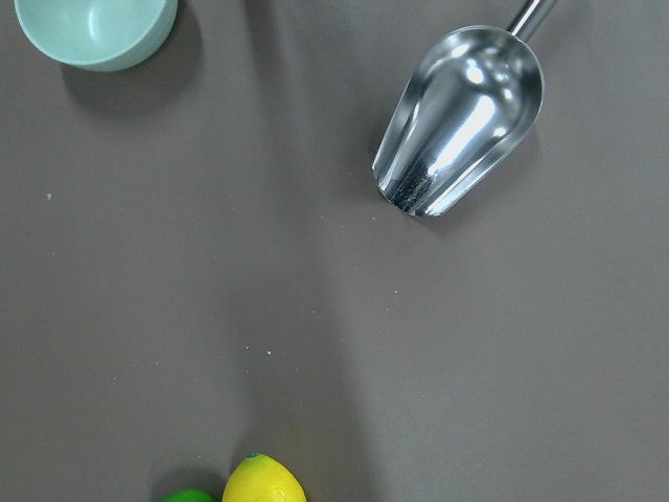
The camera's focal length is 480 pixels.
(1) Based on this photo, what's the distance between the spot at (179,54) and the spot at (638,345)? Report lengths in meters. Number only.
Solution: 0.452
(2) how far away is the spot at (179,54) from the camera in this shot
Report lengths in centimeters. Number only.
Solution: 43.1
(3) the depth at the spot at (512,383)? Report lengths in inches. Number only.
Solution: 15.1
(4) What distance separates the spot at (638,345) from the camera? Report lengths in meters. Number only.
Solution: 0.372
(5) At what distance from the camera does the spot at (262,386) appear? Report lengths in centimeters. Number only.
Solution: 40.7
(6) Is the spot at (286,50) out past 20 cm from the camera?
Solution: Yes.
